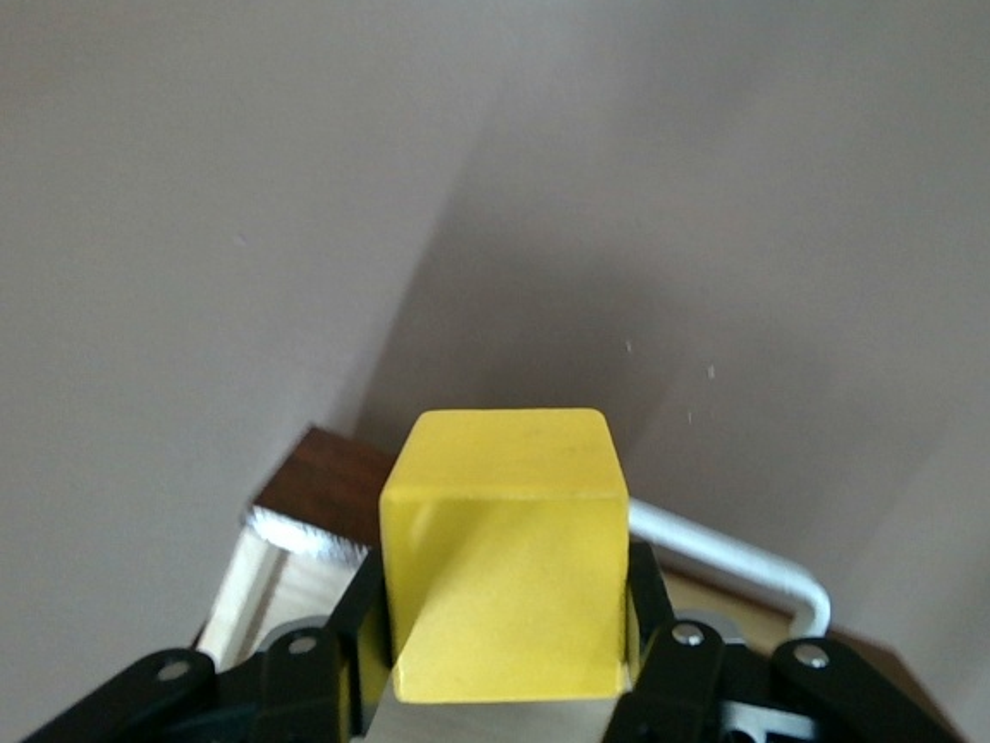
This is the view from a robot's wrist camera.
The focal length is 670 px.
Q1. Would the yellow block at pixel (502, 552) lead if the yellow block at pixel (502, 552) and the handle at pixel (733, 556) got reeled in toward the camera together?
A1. yes

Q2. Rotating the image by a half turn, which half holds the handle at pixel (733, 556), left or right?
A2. left

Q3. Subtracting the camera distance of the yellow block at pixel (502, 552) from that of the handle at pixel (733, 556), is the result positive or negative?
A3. positive

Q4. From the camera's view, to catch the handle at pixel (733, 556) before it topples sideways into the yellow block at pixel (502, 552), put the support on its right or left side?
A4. left

